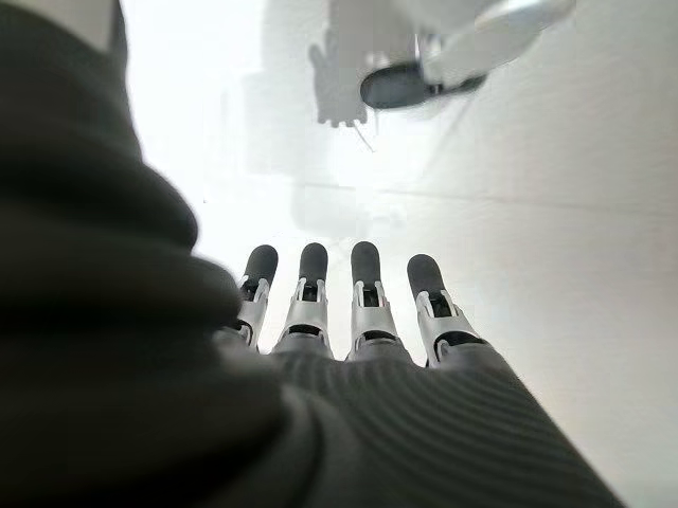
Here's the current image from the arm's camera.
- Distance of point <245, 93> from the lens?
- 0.509 metres
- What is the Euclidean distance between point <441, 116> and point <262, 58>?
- 0.288 metres
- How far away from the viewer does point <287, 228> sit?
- 0.585 metres
